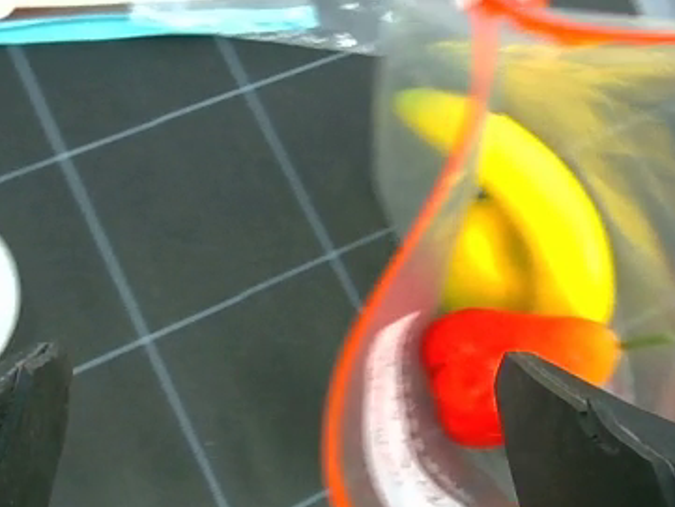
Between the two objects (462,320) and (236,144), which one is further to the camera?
(236,144)

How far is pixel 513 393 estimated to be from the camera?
0.466ft

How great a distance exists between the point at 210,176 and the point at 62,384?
0.260 metres

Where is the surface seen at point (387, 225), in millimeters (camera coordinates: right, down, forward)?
(28, -15, 413)

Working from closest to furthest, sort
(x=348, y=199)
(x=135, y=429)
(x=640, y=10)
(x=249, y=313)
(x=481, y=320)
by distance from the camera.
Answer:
(x=481, y=320) < (x=135, y=429) < (x=249, y=313) < (x=348, y=199) < (x=640, y=10)

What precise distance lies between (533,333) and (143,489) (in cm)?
19.4

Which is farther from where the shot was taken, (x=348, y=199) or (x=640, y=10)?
(x=640, y=10)

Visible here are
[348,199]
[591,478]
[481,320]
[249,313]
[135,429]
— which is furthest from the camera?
[348,199]

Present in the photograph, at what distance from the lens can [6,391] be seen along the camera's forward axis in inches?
4.55

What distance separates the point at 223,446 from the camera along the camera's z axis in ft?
1.169

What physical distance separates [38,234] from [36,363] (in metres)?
0.256

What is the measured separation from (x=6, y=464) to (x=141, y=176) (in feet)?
0.943

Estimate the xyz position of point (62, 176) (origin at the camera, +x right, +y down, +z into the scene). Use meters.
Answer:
(-0.143, -0.040, 0.377)

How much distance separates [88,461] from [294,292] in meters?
0.132

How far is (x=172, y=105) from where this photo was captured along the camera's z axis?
403 mm

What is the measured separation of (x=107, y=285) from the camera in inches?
14.40

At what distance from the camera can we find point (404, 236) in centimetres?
41.3

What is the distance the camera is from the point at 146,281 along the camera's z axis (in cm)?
37.1

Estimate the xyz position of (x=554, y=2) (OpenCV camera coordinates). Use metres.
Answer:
(0.140, -0.162, 0.487)

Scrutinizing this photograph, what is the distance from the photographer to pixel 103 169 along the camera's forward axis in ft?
1.257

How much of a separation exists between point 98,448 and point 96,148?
6.12 inches

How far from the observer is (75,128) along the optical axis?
1.267 ft

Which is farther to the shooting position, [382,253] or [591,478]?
[382,253]
